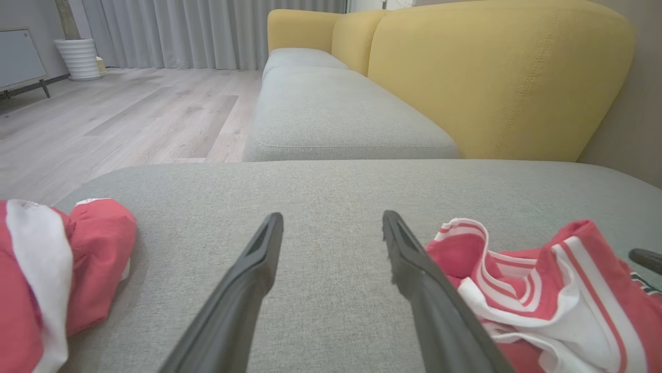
From where this photo was taken, how far away is the surface at (x=573, y=14) (mm)? Answer in a sentence.

The surface at (x=573, y=14) sits 483 millimeters from the camera.

Distance of the surface at (x=413, y=265) relative to the surface at (x=335, y=61) (mm)? Reply in plain English.

Straight-line distance, the surface at (x=335, y=61) to the surface at (x=413, y=265): 2025 millimeters.

From where this photo was taken, how far away is the surface at (x=356, y=47) (mm)? Answer in a sentence.

In this image, the depth of the surface at (x=356, y=47) is roughly 1666 millimeters.

How much distance separates the camera from the surface at (x=81, y=98) (mm)? Answer in a sentence.

The camera's distance to the surface at (x=81, y=98) comes out to 1912 millimeters.

